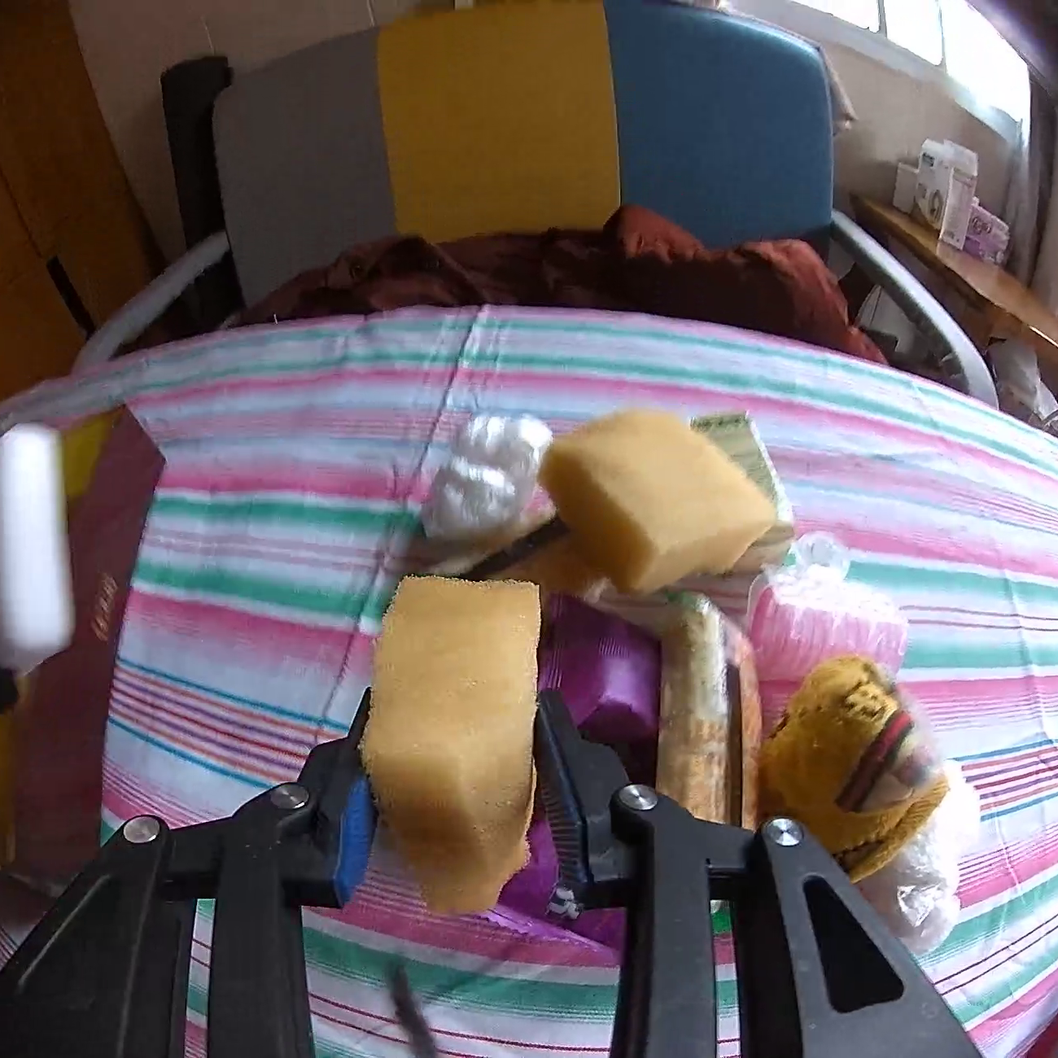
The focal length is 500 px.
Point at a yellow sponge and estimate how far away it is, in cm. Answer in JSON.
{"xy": [457, 732], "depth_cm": 8.9}
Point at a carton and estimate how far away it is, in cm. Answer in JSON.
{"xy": [741, 443], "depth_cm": 19.7}
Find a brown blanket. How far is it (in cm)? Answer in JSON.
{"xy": [554, 260], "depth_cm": 55.7}
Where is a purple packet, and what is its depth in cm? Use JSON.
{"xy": [607, 660], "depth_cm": 14.9}
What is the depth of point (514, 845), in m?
0.096
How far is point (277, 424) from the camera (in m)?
0.290
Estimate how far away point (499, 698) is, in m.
0.096
